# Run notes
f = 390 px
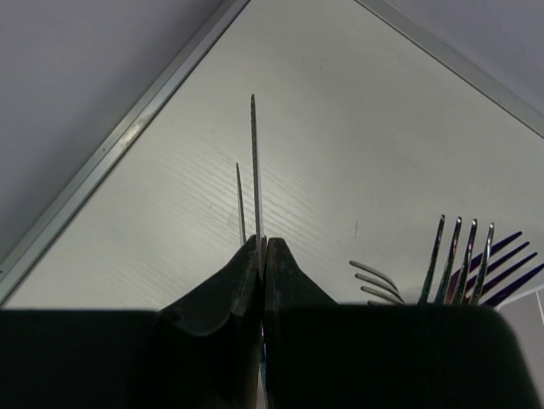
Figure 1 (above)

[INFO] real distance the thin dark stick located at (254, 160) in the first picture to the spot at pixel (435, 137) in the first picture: 17.5 cm.
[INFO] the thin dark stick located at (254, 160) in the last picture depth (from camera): 32.7 cm.
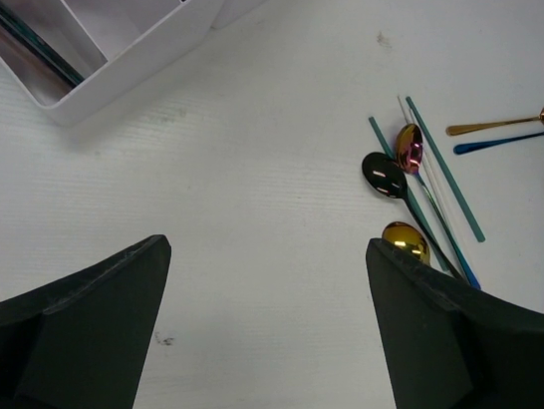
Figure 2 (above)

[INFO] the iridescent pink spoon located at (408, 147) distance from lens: 38.1 cm.
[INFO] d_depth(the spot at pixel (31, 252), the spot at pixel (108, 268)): 18.6 cm.
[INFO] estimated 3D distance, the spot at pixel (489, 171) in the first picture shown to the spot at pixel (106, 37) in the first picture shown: 34.7 cm.
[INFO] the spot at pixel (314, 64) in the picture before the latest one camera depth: 35.6 cm.
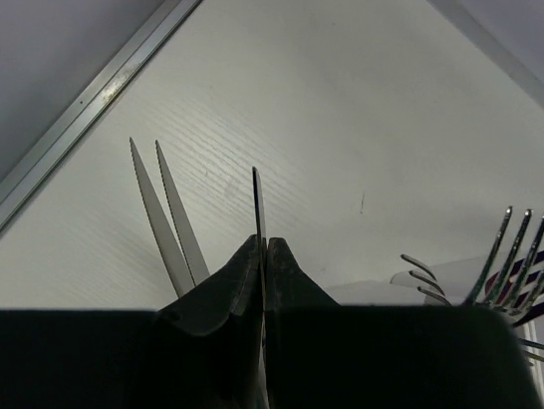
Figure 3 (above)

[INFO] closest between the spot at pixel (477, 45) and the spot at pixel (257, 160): The spot at pixel (257, 160).
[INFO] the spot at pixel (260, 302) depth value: 9.1 cm.
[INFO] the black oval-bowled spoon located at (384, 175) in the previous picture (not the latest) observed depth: 38.2 cm.
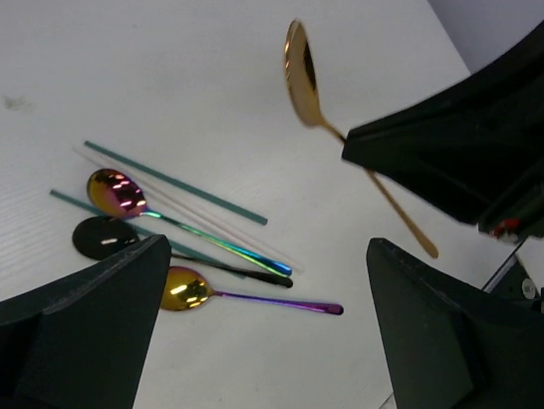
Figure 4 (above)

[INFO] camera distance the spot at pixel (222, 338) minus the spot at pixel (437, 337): 28.0 cm.
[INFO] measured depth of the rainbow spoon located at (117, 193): 33.2 cm.
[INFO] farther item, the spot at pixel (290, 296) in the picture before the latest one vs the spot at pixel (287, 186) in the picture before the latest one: The spot at pixel (287, 186) in the picture before the latest one.
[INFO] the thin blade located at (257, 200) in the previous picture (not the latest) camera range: 28.7 cm.
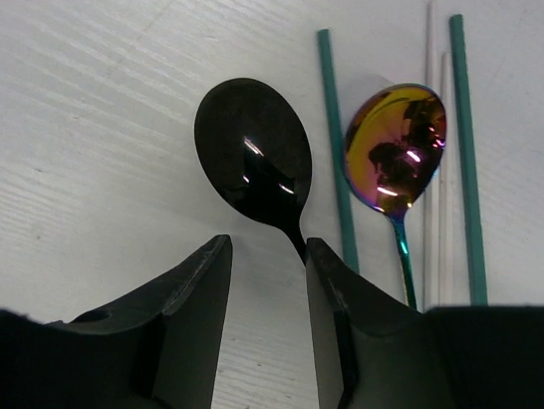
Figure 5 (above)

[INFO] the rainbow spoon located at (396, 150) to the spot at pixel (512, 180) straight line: 7.0 cm.
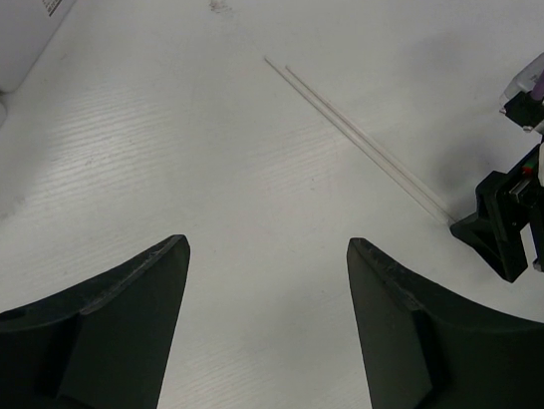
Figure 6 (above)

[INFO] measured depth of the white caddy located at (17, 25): 25.1 cm.
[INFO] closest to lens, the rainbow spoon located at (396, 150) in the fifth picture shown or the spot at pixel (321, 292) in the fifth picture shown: The spot at pixel (321, 292) in the fifth picture shown.
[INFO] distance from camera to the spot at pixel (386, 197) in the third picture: 31.7 cm.
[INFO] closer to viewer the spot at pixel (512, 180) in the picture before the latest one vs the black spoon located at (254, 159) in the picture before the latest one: The black spoon located at (254, 159) in the picture before the latest one.
